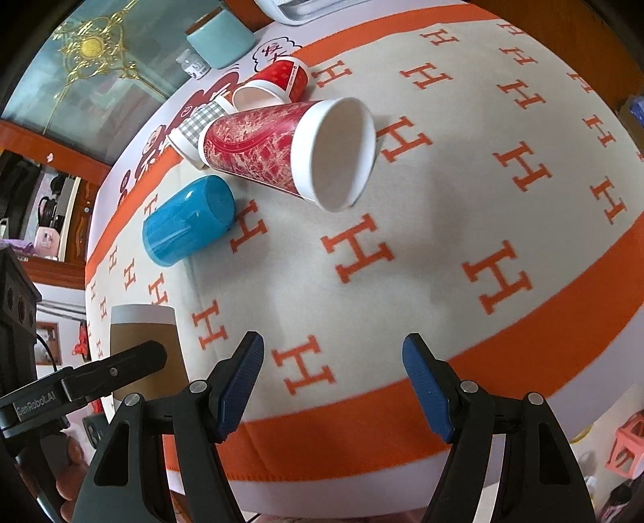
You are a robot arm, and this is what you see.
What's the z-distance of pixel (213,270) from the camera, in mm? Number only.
261
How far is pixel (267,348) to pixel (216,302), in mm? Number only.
82
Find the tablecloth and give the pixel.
(443,282)
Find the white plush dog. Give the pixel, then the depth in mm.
Not visible.
